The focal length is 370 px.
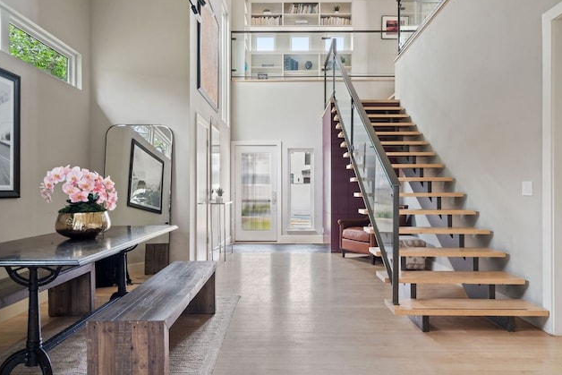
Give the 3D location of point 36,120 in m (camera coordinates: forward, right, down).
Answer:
(3.63, -2.42, -0.66)

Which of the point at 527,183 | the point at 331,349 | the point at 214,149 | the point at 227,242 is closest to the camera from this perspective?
the point at 331,349

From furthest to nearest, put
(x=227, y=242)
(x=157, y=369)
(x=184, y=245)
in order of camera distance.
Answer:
(x=227, y=242) > (x=184, y=245) > (x=157, y=369)

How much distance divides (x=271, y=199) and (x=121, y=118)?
4.16m

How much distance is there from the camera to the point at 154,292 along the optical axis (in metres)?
2.45

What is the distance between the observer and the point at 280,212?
8134 mm

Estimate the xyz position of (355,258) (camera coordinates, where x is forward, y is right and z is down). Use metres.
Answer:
(6.04, 1.23, 1.16)

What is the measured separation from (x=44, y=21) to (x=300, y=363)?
4137 mm

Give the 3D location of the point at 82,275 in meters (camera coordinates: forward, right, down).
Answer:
(3.35, -1.81, 0.80)

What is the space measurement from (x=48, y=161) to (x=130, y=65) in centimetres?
163

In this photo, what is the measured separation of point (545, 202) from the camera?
284cm

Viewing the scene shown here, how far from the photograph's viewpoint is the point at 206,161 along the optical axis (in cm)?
562

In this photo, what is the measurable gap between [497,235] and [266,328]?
2347 mm

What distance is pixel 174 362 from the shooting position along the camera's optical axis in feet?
7.79

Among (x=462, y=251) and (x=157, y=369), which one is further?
(x=462, y=251)

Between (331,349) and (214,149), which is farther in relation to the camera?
(214,149)

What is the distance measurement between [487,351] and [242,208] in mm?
6137

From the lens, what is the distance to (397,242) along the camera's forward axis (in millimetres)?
2980

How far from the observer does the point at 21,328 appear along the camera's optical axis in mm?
3027

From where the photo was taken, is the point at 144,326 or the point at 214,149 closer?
the point at 144,326

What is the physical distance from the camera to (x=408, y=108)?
6.00 meters

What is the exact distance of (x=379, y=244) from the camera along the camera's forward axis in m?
3.40

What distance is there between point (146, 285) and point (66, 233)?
0.69 meters
